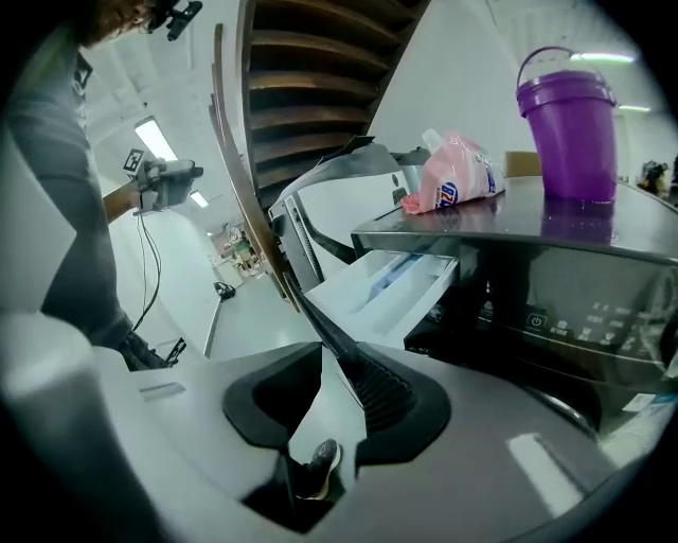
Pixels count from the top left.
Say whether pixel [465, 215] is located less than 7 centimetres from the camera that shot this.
Nope.
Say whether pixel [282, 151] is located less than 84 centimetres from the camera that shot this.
Nope.
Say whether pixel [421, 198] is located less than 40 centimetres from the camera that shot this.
Yep.
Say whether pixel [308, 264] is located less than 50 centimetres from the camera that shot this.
Nope.
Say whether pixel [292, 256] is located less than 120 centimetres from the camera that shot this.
Yep.
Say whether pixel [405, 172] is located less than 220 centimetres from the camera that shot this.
Yep.
